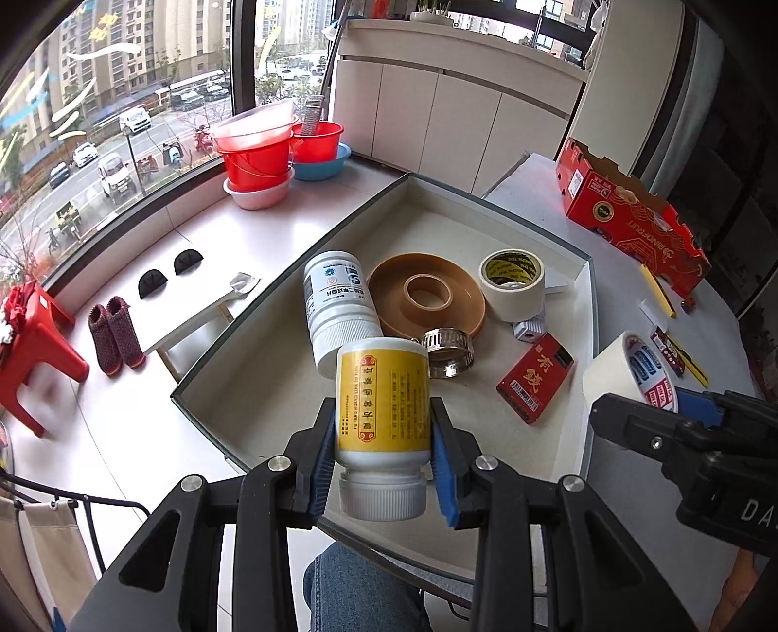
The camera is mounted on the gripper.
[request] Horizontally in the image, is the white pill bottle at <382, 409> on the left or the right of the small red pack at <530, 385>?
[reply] left
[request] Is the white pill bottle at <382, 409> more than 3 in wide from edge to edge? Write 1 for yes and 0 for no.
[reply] 0
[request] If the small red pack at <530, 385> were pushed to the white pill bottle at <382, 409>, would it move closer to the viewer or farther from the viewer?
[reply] closer
